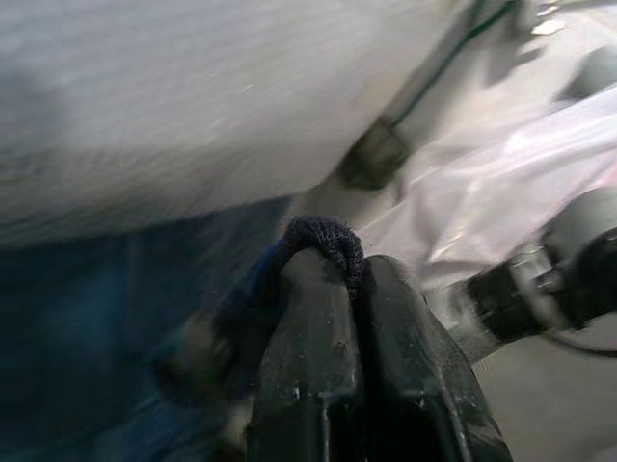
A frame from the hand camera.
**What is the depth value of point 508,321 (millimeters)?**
Its depth is about 266 millimeters.

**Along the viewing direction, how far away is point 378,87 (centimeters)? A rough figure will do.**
Maybe 36 centimeters.

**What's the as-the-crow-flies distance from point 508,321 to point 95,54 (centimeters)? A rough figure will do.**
Close to 28 centimeters.

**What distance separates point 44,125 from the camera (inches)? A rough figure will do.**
Looks like 6 inches.

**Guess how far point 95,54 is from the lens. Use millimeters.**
Point 95,54 sits about 153 millimeters away.

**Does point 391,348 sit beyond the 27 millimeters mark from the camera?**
yes

